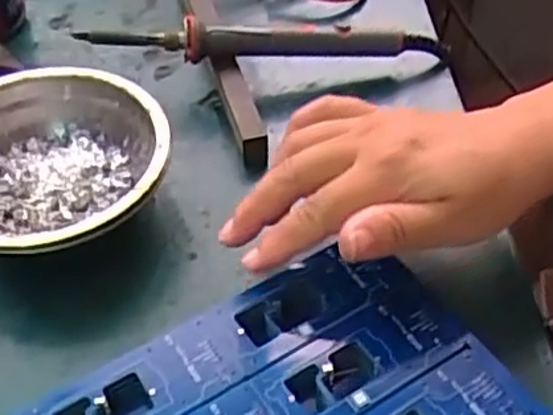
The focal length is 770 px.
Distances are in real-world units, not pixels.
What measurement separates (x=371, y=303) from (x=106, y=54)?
0.250m

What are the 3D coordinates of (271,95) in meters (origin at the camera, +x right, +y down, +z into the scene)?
(-0.003, -0.070, 0.486)

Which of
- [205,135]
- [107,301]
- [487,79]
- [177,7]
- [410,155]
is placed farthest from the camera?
[487,79]

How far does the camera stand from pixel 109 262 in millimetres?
402

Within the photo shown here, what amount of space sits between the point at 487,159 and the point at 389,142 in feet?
0.135

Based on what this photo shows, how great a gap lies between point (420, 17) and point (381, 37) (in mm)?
62

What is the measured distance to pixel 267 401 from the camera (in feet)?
1.068

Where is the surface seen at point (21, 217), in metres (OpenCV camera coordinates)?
(-0.133, 0.005, 0.401)

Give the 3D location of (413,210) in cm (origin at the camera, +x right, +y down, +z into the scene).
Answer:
(5.7, 0.1, 31.7)

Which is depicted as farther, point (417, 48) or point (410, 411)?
point (417, 48)

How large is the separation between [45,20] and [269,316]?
0.285m

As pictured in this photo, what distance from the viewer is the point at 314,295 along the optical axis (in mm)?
363

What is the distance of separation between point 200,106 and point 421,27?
15.7 cm

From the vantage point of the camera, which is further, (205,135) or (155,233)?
(205,135)

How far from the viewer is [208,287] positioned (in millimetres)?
387

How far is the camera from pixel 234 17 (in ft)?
1.783

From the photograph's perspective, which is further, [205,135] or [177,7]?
[177,7]

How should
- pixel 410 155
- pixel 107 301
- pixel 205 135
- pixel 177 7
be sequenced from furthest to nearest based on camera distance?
pixel 177 7
pixel 205 135
pixel 107 301
pixel 410 155

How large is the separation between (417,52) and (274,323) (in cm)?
21.4

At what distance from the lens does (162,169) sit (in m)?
0.380

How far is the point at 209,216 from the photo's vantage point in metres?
0.417

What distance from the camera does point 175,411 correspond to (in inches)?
12.73

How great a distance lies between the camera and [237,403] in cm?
32.5
